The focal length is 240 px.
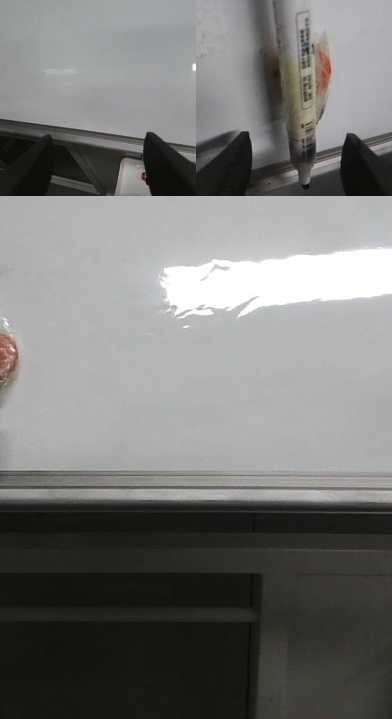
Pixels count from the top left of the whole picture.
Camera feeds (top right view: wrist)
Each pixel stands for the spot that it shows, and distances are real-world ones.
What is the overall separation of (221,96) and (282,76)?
0.037 m

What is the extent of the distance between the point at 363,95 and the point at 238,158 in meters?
0.104

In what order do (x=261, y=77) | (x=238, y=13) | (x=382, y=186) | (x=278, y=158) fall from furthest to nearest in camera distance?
(x=278, y=158), (x=261, y=77), (x=238, y=13), (x=382, y=186)

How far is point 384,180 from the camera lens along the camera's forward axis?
0.258ft

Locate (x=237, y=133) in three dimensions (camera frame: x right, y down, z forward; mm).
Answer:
(-31, 19, 135)

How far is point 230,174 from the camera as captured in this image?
8.1 centimetres

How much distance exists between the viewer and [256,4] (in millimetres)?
103

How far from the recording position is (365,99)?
170mm

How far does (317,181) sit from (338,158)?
22 millimetres

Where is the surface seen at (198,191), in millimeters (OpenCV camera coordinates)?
(-26, 25, 69)

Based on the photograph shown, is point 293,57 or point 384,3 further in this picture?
point 384,3

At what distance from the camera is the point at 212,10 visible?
97 mm

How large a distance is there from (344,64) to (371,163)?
0.232 feet

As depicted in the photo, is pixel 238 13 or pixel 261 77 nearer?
pixel 238 13

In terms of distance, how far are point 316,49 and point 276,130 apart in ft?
0.178

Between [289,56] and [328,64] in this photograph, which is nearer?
[289,56]

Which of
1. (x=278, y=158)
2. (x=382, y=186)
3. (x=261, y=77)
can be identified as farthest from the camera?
(x=278, y=158)

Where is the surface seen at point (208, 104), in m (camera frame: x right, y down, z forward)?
(-0.041, 0.003, 0.119)

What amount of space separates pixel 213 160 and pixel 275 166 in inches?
3.12

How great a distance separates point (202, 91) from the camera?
0.114 metres

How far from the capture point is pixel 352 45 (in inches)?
5.47

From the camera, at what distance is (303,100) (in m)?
0.104

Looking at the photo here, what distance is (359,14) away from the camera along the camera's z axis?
130 mm
